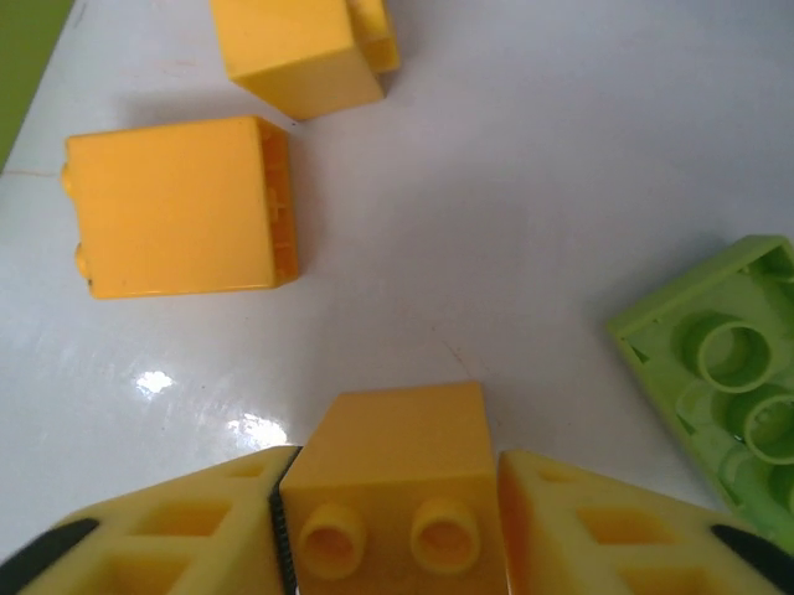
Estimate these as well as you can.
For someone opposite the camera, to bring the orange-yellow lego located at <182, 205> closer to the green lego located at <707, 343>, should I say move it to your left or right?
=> left
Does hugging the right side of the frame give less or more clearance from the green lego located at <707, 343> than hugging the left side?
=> less
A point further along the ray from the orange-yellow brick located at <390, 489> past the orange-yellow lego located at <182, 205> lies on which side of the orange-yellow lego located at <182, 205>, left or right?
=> left
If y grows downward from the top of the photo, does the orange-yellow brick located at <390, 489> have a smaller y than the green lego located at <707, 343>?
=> no
